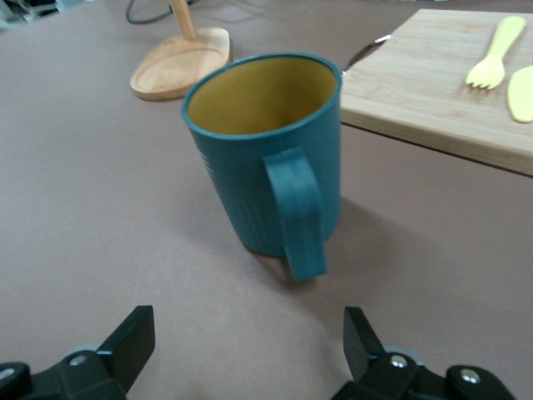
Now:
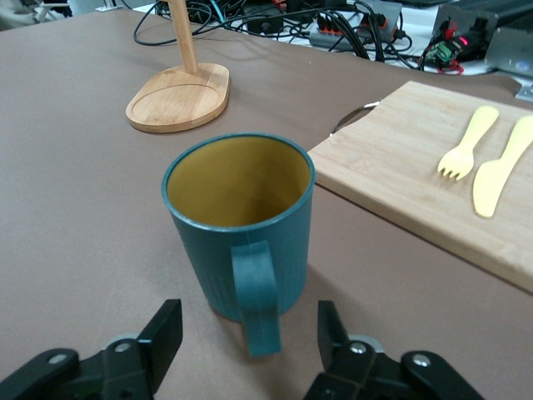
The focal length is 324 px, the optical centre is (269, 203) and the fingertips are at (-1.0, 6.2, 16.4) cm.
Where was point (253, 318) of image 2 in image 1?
[296, 231]
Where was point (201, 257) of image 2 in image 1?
[232, 181]
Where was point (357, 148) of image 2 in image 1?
[375, 79]
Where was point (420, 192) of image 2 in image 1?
[449, 110]
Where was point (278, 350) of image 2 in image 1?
[324, 271]
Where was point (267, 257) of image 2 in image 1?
[304, 161]
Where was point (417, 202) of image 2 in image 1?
[448, 119]
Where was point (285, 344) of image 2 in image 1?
[329, 267]
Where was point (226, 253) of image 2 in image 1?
[259, 167]
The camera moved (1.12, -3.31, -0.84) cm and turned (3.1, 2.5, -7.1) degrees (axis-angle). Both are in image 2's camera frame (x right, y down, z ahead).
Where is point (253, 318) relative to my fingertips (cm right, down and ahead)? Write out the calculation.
In image 1: (296, 231)
Lens distortion: small
Without the rotation = (296, 231) rotated by (-3.1, -2.5, 7.1) degrees = (277, 251)
Parallax in y = 251 - 318 = -67 px
Pixels from centre = 251 - 203 = 48 px
Depth = (focal length * move down - pixels from centre * move ahead) / parallax = (324 * (-3.31) - 48 * (-0.84)) / (-67) = (-1072.44 - (-40.32)) / (-67) = -1032.12 / (-67) = 15.4 cm
Right of the camera = (x - centre x) * depth / focal length = (253 - 269) * 15.4 / 324 = -0.8 cm
Down from the camera = (y - centre y) * depth / focal length = (318 - 203) * 15.4 / 324 = 5.5 cm
Offset = (right, down, depth) - fingertips = (-0.8, 5.5, 15.4) - (-1.0, 6.2, 16.4) = (0.2, -0.7, -1.0) cm
Between the fingers? yes
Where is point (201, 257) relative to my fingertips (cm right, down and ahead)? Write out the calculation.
In image 1: (232, 181)
Lens distortion: small
Without the rotation = (232, 181) rotated by (-3.1, -2.5, 7.1) degrees = (220, 193)
Parallax in y = 193 - 257 = -64 px
Pixels from centre = 193 - 203 = -10 px
Depth = (focal length * move down - pixels from centre * move ahead) / parallax = (324 * (-3.31) - (-10) * (-0.84)) / (-64) = (-1072.44 - 8.4) / (-64) = -1080.84 / (-64) = 16.9 cm
Right of the camera = (x - centre x) * depth / focal length = (201 - 269) * 16.9 / 324 = -3.5 cm
Down from the camera = (y - centre y) * depth / focal length = (257 - 203) * 16.9 / 324 = 2.8 cm
Offset = (right, down, depth) - fingertips = (-3.5, 2.8, 16.9) - (-1.0, 6.2, 16.4) = (-2.5, -3.4, 0.5) cm
Between the fingers? no
